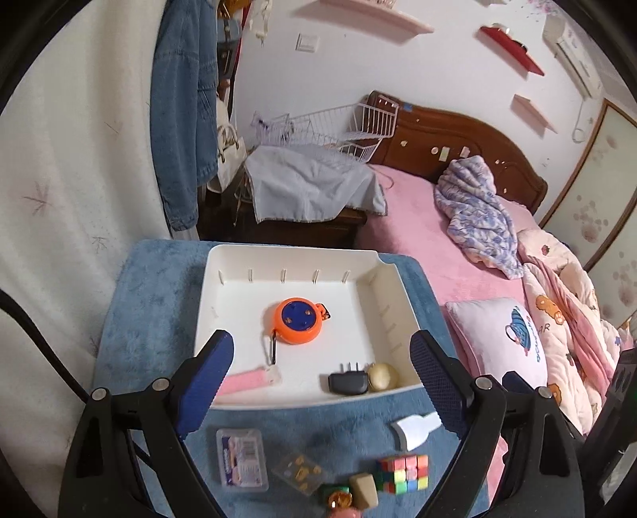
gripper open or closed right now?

open

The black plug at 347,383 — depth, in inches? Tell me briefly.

Estimated at 12.8 inches.

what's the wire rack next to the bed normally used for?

holding or storing things

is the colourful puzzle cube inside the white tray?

No, it's on the blue cloth outside the tray.

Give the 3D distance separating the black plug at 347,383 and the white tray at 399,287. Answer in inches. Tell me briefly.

Best guess: 7.0 inches.

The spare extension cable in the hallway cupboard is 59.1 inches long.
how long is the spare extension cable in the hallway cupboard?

The spare extension cable is 59.1 inches long.

